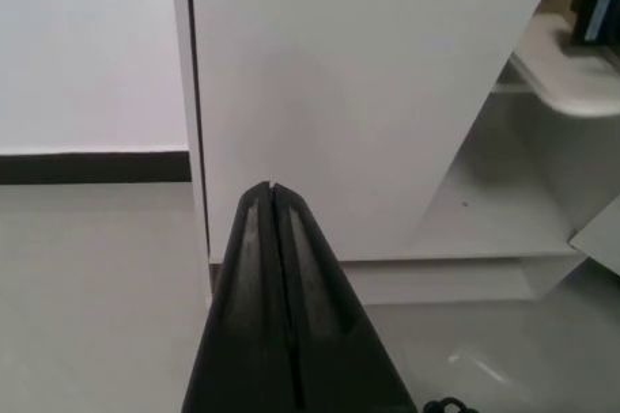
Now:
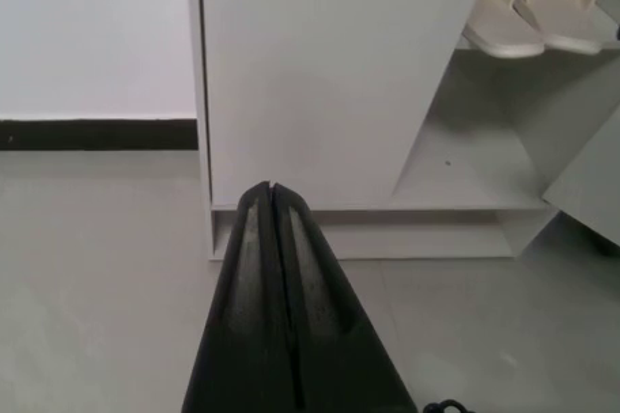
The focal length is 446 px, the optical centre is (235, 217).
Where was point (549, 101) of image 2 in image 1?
[579, 138]
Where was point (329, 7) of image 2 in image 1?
[339, 58]
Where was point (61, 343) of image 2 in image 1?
[45, 407]
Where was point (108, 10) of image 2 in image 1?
[92, 40]
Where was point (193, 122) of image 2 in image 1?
[187, 153]
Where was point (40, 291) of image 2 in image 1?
[22, 346]
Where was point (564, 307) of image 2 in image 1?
[593, 358]
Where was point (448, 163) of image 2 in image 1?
[465, 205]
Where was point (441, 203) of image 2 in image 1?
[459, 251]
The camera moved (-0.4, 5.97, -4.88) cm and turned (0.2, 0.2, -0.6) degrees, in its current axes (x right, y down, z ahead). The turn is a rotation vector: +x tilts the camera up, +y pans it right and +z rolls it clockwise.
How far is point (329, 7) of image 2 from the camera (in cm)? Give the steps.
Match in image 1: (339, 58)
Lens distortion: small
Corrected for the turn = (339, 58) rotated by (-0.2, -0.2, 0.6) degrees = (339, 61)
Shift in y = 61 - 7 = 54 px
Pixels from centre = 61 - 217 = -156 px
Depth = (focal length × move down - pixels from centre × move ahead) / shift = (446 × 5.97 - (-156) × (-4.88)) / 54 = (2662.62 - 761.28) / 54 = 1901.34 / 54 = 35.2 cm
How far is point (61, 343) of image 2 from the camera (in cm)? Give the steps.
Match in image 1: (45, 407)
Lens distortion: small
Corrected for the turn = (45, 407) rotated by (-0.2, -0.2, 0.6) degrees = (41, 407)
Shift in y = 407 - 343 = 64 px
Pixels from centre = 407 - 217 = 190 px
Depth = (focal length × move down - pixels from centre × move ahead) / shift = (446 × 5.97 - 190 × (-4.88)) / 64 = (2662.62 - (-927.2)) / 64 = 3589.82 / 64 = 56.1 cm
